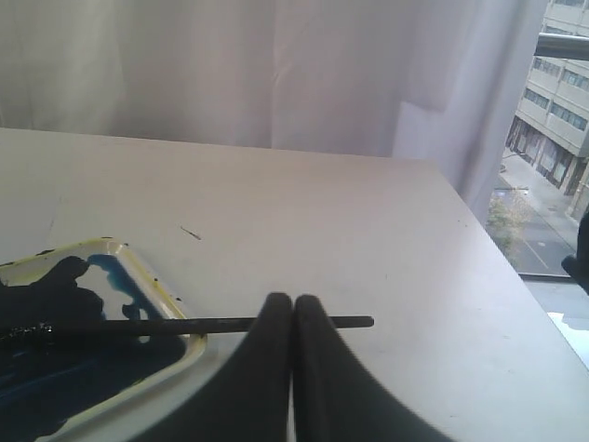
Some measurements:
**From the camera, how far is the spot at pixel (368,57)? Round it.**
approx. 28 inches

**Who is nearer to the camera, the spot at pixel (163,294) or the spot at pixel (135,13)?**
the spot at pixel (163,294)

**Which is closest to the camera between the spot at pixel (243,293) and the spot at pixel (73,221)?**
the spot at pixel (243,293)

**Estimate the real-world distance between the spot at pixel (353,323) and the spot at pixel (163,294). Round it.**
approx. 7 inches

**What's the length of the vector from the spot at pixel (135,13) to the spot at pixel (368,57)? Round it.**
approx. 14 inches

